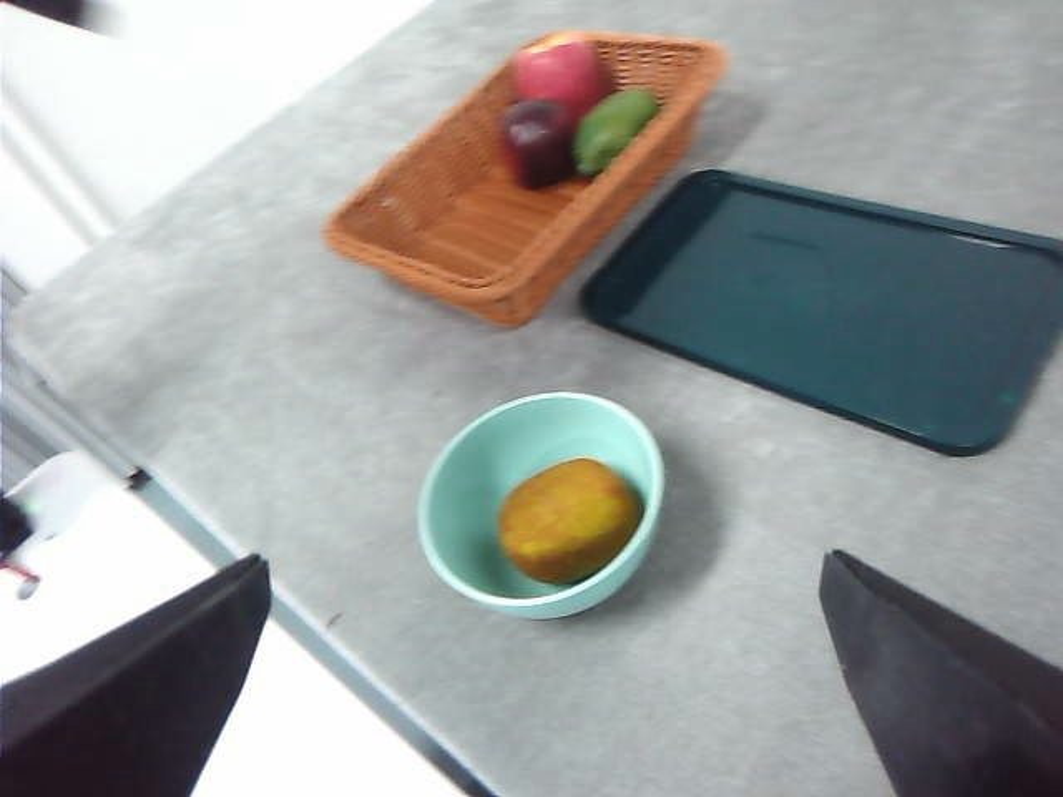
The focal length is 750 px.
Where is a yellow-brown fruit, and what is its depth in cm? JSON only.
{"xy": [568, 520], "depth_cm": 36.0}
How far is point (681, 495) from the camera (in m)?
0.405
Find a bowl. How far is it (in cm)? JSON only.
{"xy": [484, 500], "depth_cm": 40.3}
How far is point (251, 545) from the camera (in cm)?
45.9
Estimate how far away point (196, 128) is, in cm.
136.6
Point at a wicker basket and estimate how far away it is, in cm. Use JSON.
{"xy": [484, 218], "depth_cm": 59.8}
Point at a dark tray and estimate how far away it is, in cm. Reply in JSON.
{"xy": [831, 299], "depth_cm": 45.6}
